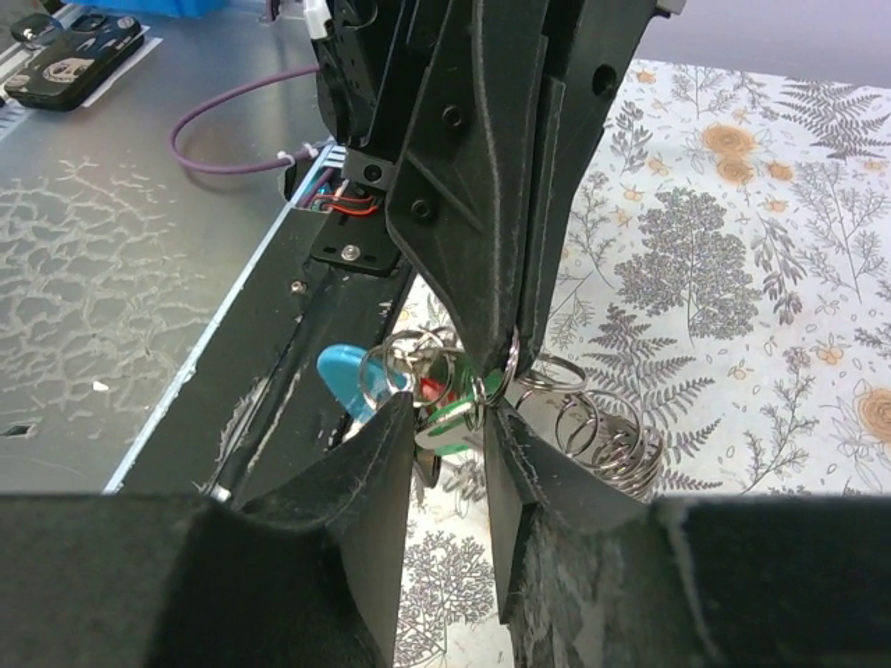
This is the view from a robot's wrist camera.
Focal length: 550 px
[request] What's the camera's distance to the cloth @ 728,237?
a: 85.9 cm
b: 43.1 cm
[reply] b
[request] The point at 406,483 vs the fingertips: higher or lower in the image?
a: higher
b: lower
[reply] b
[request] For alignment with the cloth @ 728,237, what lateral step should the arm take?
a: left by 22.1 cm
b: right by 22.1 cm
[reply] b
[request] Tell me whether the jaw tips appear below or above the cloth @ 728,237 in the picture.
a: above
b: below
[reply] b
